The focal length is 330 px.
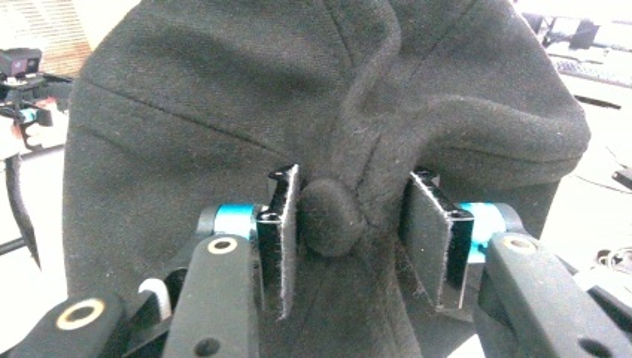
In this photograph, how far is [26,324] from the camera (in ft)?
3.62

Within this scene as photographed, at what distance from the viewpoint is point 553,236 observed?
1.42 m

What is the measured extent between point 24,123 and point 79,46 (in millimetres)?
2822

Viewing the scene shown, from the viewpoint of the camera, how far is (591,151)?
6.519 feet

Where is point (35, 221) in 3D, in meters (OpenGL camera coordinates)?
(-0.530, -0.081, -0.607)

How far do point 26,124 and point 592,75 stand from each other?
5.356ft

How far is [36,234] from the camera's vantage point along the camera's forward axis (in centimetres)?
59.3

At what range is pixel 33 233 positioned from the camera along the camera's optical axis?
60.4 cm

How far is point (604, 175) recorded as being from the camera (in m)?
1.78

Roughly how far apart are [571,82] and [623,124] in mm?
596

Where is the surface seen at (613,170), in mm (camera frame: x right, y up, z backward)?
(1680, 44, -1816)

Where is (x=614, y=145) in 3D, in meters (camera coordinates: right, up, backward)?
(1.898, 0.210, -2.041)

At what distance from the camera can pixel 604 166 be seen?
1.85 metres

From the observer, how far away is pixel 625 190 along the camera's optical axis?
1679mm

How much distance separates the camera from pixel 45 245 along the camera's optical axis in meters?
0.56
